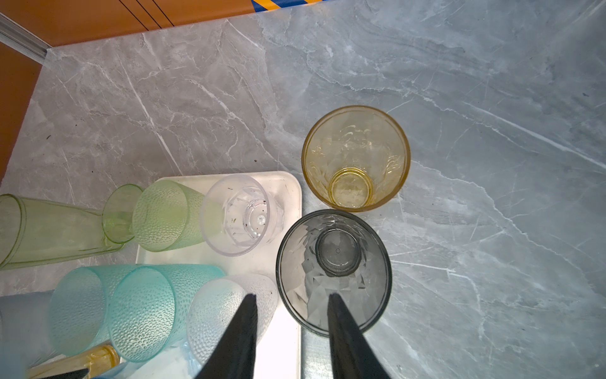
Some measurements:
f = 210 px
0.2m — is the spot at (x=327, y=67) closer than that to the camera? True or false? False.
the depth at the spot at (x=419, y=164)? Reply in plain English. Close to 0.288m.
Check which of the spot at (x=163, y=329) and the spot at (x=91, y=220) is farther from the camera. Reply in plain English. The spot at (x=91, y=220) is the farther one.
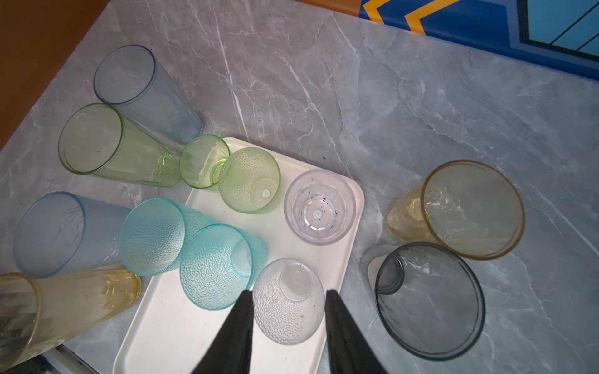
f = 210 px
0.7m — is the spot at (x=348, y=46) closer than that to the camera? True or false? True.
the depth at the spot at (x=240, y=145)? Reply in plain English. Close to 0.369m.
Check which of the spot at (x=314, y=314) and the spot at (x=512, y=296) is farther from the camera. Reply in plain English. The spot at (x=512, y=296) is the farther one.
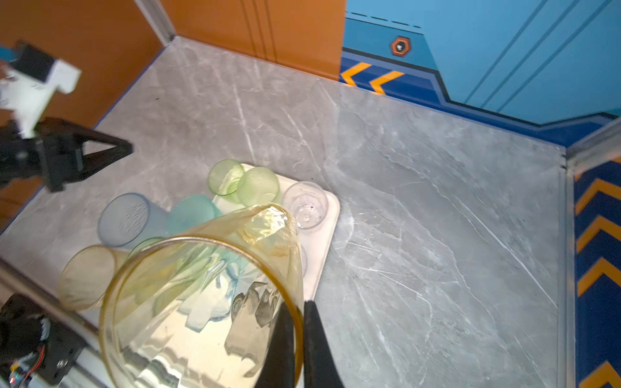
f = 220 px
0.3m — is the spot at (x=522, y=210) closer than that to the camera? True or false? False.
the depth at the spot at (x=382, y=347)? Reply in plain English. Close to 0.375m.
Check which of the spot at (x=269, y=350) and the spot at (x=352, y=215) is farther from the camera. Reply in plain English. The spot at (x=352, y=215) is the farther one.
